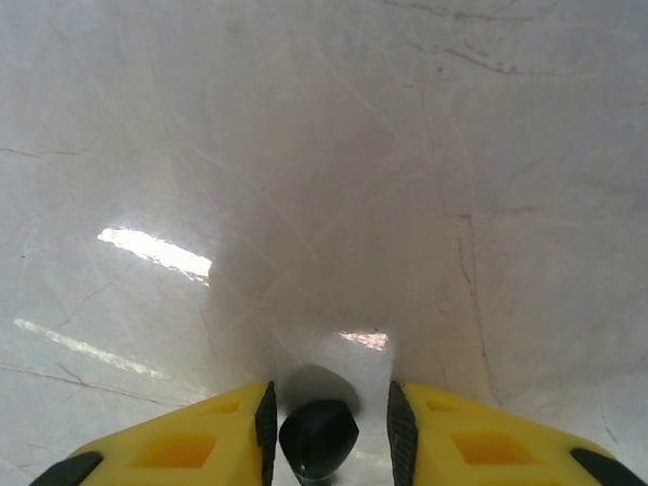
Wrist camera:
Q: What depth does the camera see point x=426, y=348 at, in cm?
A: Roughly 8.5 cm.
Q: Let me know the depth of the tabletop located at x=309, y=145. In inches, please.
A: It's about 2.8 in away.
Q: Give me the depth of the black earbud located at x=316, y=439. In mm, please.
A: The depth is 86 mm.
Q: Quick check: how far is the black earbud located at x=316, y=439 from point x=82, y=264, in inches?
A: About 2.3 in, straight-line.
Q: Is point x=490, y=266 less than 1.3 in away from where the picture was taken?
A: No.
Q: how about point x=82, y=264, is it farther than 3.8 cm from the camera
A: Yes.
